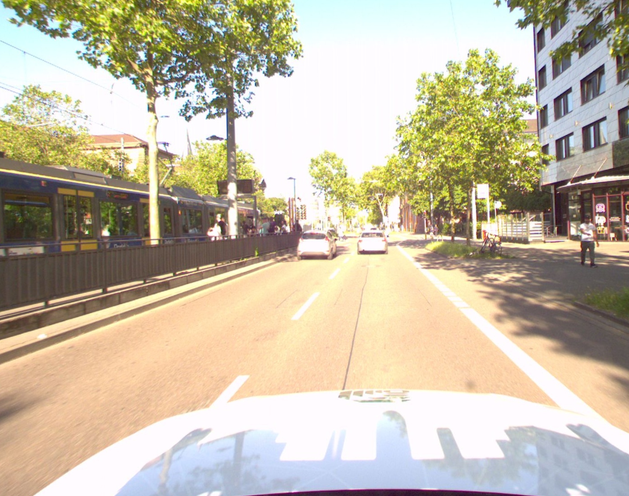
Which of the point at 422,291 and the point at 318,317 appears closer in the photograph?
the point at 318,317

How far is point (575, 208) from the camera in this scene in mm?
26267

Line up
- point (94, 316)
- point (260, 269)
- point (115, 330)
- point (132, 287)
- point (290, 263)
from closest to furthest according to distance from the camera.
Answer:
point (115, 330)
point (94, 316)
point (132, 287)
point (260, 269)
point (290, 263)

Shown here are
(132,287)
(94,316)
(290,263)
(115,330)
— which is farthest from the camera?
(290,263)

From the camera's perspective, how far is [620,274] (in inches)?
429

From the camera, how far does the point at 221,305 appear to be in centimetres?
929

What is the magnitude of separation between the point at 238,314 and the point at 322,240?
41.4ft

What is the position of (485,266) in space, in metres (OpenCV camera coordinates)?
(6.52, 0.67, 15.71)

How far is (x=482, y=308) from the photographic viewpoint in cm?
783

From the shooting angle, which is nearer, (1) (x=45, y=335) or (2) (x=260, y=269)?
(1) (x=45, y=335)

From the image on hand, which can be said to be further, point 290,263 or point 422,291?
point 290,263

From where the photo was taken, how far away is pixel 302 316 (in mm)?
7799

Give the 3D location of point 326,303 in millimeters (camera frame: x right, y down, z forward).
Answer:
(311, 1125, 9117)

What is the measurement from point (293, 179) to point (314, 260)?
9.68 meters

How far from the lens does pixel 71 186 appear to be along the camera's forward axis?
13560mm

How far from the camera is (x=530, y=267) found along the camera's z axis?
13.9 metres

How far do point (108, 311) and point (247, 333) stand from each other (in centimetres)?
308

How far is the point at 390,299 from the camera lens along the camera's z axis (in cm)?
943

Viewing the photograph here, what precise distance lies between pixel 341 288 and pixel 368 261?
28.7 ft

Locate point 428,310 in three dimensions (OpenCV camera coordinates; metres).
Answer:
(2.16, 1.14, 7.89)

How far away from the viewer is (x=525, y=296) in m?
9.08

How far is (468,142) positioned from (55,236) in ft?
58.0

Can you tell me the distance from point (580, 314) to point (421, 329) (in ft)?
9.79
